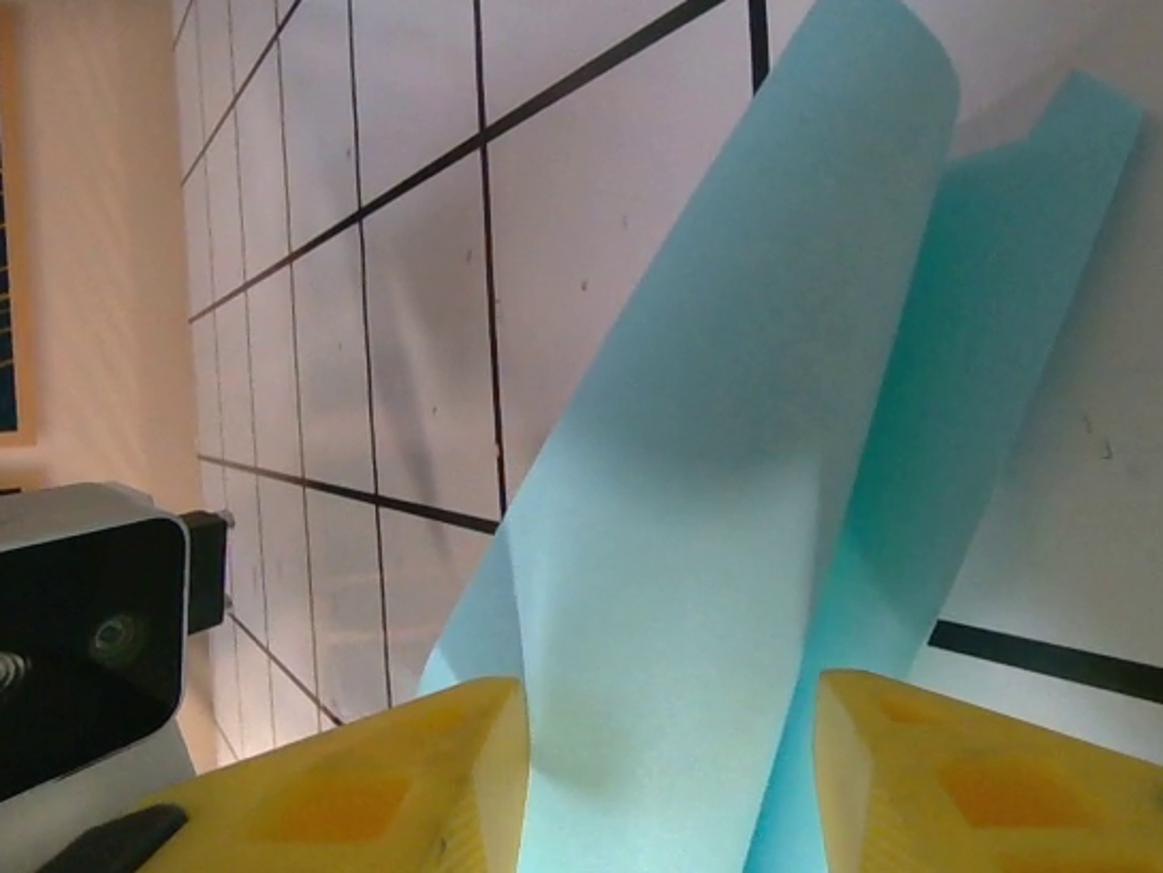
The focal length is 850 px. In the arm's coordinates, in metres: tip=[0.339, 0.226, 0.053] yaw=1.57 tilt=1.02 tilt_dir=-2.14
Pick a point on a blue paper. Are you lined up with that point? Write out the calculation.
Blue paper: at (1021, 208)
Where the gripper would land, going straight down: (677, 716)
Error right in the image: about 0.022 m
Error up in the image: about 0.056 m
Image right, in the arm's axes = (cos(yaw), sin(yaw)) = (cos(1.57), sin(1.57)) = (0.001, 1.000)
Image up, in the arm's axes = (-sin(yaw), cos(yaw)) = (-1.000, 0.001)
Move = error right * image right + error up * image up = 0.022 * (0.001, 1.000) + 0.056 * (-1.000, 0.001) = (-0.056, 0.022) m
Goal = tip + move = (0.339, 0.226) + (-0.056, 0.022) = (0.283, 0.248) m
Length of the move = sqrt((-0.056)^2 + 0.022^2) = 0.060 m
Lined up (within 0.02 m)? 0.060 >= 0.02, so no
